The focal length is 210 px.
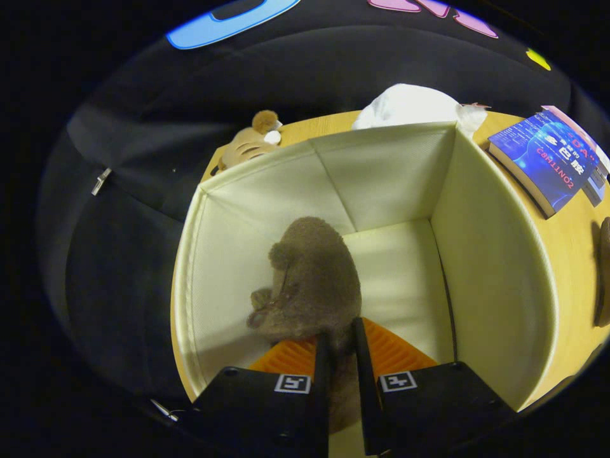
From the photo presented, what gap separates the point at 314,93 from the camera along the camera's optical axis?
0.389 meters

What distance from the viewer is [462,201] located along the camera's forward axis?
118 mm

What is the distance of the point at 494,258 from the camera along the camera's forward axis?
8.3cm

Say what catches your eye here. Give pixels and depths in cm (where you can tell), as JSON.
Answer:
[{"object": "brown plush toy", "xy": [253, 141], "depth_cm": 35.0}, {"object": "brown suede shoe", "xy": [310, 273]}, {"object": "cream fabric storage box", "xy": [494, 254], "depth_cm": 8.2}, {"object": "table", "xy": [577, 254]}]

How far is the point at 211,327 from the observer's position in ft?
0.376

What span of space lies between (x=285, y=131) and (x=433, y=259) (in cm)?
43.1

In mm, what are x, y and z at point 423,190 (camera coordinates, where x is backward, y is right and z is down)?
(-161, 103, -41)

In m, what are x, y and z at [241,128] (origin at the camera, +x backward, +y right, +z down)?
(-0.509, -0.193, -0.324)

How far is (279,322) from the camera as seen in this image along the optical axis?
111mm

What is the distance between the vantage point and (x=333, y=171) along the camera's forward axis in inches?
5.53

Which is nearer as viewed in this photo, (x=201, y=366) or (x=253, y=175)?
(x=201, y=366)

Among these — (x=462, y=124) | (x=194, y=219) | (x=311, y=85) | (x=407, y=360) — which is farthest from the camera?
(x=311, y=85)

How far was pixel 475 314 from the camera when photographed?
108 millimetres

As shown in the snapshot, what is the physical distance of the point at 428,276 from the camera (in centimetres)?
19.3

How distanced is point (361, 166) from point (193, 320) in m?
0.163

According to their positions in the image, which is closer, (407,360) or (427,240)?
(407,360)

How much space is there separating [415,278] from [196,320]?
0.212 m

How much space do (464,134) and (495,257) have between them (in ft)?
0.285
